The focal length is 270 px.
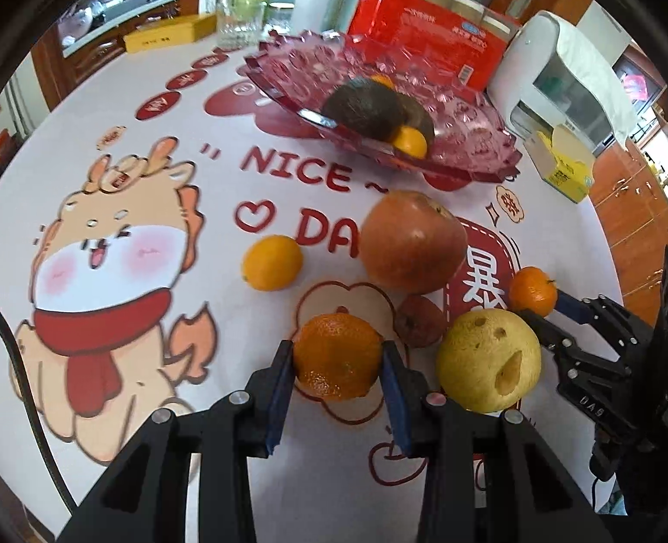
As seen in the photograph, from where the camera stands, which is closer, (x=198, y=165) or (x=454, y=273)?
(x=454, y=273)

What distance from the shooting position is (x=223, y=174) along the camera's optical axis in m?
0.19

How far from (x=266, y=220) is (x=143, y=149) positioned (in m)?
0.16

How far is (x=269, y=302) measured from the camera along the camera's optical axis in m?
0.16

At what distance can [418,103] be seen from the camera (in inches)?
10.02

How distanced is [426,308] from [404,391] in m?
0.08

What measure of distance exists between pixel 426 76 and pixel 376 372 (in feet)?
1.17

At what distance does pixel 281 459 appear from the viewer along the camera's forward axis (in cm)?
12.4

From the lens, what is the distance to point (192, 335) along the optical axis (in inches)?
5.54

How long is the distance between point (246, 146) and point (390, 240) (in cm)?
15.7

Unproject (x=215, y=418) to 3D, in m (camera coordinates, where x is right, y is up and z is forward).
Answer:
(-0.033, -0.041, 0.061)

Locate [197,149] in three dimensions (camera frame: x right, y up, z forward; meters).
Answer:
(-0.121, 0.110, 0.197)

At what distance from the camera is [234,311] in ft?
0.50

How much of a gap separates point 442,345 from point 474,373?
2.7cm

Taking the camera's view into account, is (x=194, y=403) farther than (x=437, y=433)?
Yes

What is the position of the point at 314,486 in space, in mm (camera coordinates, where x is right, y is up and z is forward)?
(-12, -127, 120)

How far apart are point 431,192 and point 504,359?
0.17 meters

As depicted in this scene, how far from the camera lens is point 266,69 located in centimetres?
17.4

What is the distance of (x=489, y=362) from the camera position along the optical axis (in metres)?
0.12

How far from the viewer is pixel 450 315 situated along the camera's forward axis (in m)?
0.19

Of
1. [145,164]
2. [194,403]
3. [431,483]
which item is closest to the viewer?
[431,483]

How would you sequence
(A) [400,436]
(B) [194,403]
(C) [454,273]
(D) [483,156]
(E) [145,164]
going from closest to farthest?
(A) [400,436] < (B) [194,403] < (C) [454,273] < (E) [145,164] < (D) [483,156]

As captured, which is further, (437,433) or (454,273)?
(454,273)
